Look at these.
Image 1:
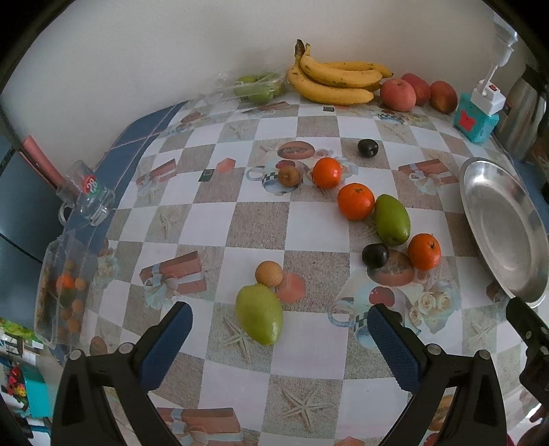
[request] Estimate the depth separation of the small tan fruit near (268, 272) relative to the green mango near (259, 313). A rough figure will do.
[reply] 3 centimetres
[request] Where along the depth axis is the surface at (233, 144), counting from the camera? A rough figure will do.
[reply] 31 centimetres
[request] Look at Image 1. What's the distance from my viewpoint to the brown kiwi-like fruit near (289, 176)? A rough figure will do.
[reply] 24 centimetres
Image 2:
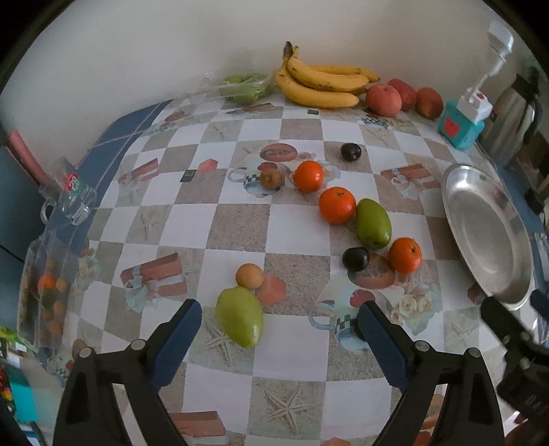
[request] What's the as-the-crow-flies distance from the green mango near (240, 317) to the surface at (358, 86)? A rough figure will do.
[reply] 42 centimetres
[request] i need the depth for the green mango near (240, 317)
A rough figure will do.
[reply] 16 centimetres
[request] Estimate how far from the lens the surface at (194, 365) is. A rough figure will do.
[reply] 17 centimetres
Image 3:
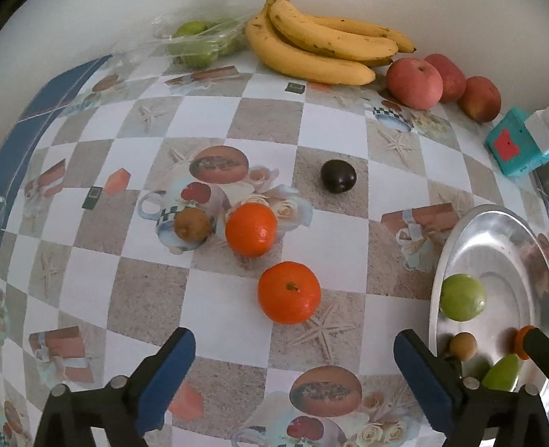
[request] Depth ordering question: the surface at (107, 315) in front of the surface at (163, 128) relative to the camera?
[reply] yes
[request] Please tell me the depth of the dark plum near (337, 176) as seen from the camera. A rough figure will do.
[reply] 19 centimetres
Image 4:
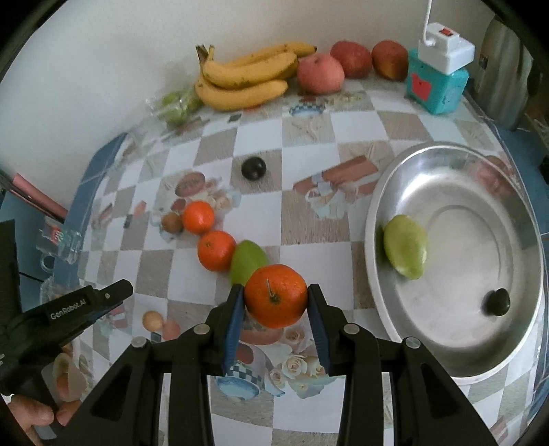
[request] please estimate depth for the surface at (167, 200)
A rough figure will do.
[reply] 27 centimetres
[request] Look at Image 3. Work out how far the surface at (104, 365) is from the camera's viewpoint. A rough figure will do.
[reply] 14 centimetres
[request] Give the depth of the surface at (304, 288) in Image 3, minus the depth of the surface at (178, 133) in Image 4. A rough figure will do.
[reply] -19 centimetres
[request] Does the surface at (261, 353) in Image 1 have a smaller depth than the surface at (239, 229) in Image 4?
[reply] yes
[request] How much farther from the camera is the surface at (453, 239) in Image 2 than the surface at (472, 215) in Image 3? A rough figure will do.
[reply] 4 centimetres
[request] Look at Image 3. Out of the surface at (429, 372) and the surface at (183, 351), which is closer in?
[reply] the surface at (429, 372)
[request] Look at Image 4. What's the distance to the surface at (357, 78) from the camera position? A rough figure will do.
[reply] 27 centimetres
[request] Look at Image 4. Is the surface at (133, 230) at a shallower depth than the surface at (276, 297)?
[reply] no
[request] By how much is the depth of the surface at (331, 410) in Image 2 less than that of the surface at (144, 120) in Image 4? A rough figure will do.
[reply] 17 centimetres
